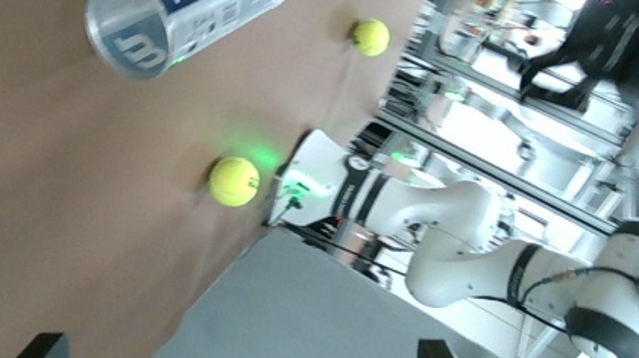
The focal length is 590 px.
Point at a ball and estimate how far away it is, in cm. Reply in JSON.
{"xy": [234, 179], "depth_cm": 77.5}
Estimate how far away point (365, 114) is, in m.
1.640
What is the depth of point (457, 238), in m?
1.076
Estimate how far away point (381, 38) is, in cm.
110.3
